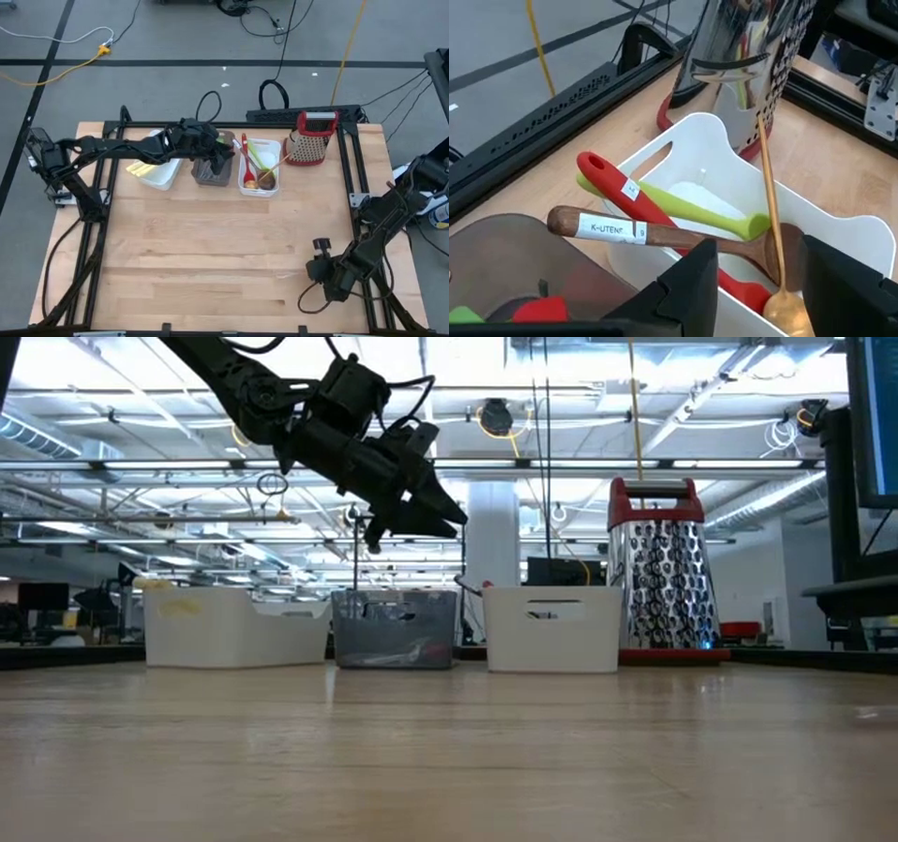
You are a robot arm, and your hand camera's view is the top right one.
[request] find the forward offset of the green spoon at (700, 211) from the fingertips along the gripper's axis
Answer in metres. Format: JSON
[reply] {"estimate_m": 0.125}
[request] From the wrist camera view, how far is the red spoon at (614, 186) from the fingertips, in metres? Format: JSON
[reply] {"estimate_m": 0.101}
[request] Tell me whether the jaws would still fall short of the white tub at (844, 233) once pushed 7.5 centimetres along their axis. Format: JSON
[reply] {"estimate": true}
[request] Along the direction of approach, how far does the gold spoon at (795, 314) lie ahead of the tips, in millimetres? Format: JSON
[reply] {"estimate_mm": 103}
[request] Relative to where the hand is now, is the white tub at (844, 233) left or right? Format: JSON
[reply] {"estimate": "right"}
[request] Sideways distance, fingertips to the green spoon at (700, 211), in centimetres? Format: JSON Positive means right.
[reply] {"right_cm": -2.8}
